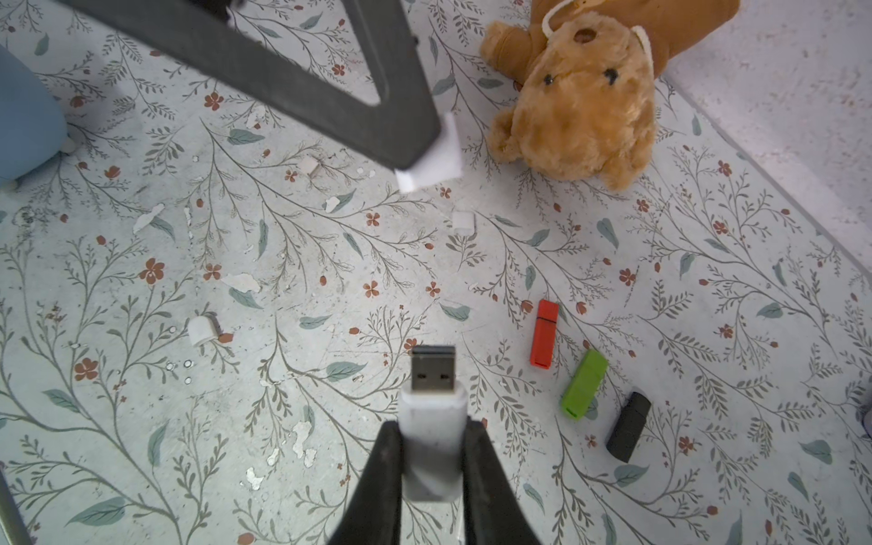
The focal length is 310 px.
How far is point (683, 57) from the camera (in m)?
0.392
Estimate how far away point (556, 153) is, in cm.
26.5
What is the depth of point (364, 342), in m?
0.257
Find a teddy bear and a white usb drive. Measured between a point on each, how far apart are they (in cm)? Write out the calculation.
Teddy bear: pixel (588, 57), depth ≈ 24.0 cm
White usb drive: pixel (431, 418), depth ≈ 8.9 cm
Difference across the image ≈ 23.1 cm
Depth difference = 24.0 - 8.9 = 15.1 cm
Distance = sqrt(difference across the image^2 + depth difference^2) = sqrt(23.1^2 + 15.1^2) = 27.6 cm
